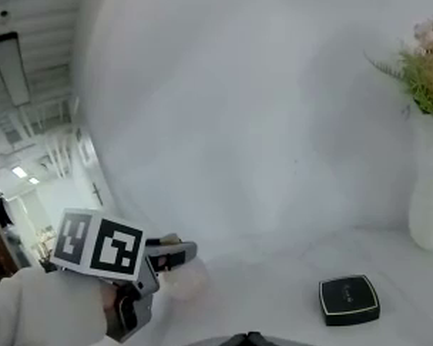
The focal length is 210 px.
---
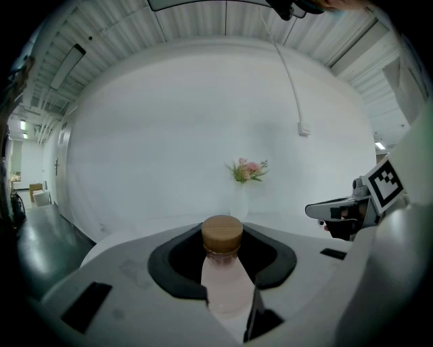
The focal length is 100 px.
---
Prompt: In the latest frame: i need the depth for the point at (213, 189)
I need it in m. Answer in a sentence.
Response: The point at (213, 189) sits 0.578 meters from the camera.

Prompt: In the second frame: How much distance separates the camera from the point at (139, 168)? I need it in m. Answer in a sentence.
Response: The point at (139, 168) appears at a camera distance of 0.587 meters.

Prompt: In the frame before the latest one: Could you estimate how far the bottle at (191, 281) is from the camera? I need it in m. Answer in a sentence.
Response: Seen from the camera, the bottle at (191, 281) lies at a depth of 0.312 meters.

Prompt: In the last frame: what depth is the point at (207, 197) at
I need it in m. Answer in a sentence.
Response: The camera is separated from the point at (207, 197) by 0.578 meters.

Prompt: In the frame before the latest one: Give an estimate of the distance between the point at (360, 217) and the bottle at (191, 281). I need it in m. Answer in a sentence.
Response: distance from the point at (360, 217) to the bottle at (191, 281) is roughly 0.346 meters

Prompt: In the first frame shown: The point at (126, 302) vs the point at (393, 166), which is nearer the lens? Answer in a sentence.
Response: Checking the point at (126, 302) against the point at (393, 166), the one with less depth is the point at (126, 302).

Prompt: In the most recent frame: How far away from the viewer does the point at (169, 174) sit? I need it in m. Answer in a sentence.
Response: From the look of it, the point at (169, 174) is 0.583 meters from the camera.

